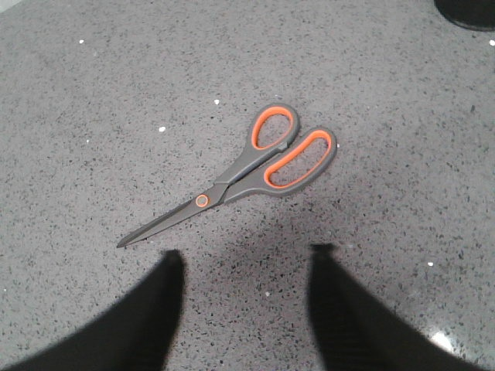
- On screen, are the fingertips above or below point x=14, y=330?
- Above.
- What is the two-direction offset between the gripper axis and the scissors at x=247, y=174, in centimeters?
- 0.3 cm right, then 4.5 cm down.
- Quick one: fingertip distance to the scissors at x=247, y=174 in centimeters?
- 20.9 cm.
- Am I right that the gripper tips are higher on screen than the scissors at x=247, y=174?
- No.
